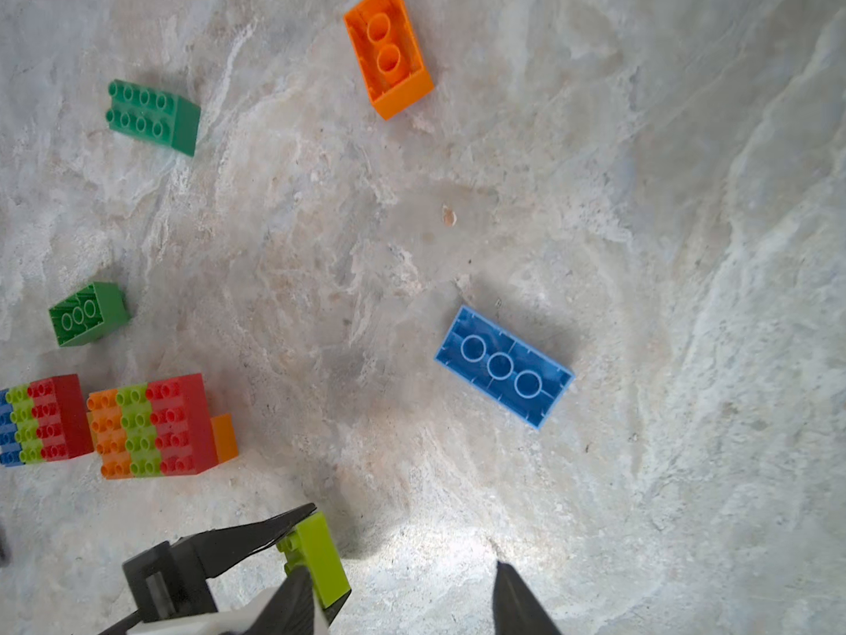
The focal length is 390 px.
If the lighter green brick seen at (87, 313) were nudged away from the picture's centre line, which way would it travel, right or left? left
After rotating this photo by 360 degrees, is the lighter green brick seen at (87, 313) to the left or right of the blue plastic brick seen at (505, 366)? left
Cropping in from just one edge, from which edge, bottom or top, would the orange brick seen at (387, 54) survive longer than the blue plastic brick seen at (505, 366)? bottom
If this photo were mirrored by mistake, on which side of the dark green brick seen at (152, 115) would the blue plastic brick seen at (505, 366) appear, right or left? left
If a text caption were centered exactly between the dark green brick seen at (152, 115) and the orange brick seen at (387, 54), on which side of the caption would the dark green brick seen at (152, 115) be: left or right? left
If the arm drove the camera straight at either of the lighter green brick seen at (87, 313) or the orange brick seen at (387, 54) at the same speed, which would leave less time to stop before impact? the orange brick
